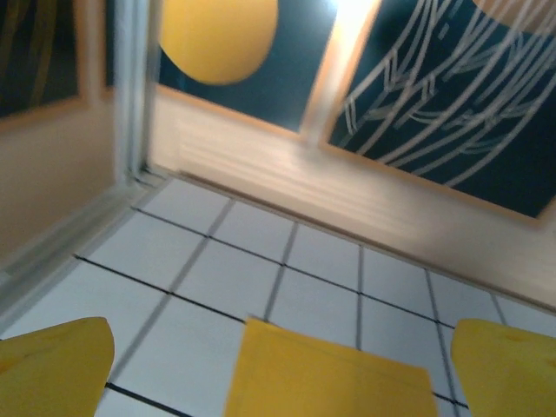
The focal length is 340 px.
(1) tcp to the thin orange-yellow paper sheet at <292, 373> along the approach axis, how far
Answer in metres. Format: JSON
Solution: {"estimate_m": 0.143}
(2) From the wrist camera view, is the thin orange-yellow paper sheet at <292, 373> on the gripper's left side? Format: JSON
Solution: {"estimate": false}
